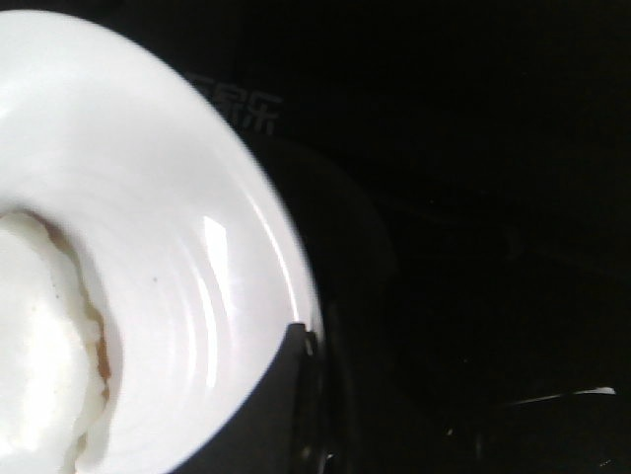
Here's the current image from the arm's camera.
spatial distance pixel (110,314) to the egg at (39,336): 2.5 centimetres
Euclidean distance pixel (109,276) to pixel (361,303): 7.9 centimetres
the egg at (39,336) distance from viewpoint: 15.0 centimetres
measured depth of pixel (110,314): 14.6 centimetres
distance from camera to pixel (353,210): 16.3 centimetres
